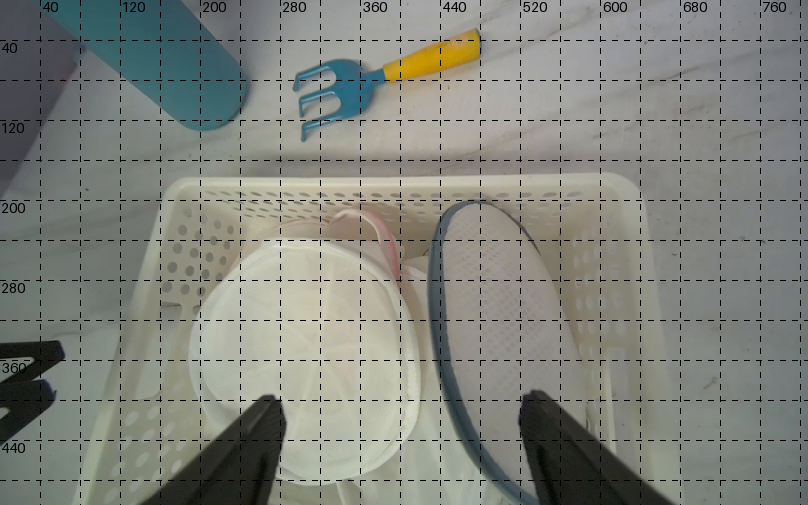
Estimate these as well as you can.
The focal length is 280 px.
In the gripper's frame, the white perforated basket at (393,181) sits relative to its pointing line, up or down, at 3.8 cm up.
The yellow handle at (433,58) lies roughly 29.9 cm from the fingertips.
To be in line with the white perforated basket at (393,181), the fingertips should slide 0.6 cm left.
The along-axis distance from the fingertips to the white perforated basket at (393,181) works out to 13.0 cm.
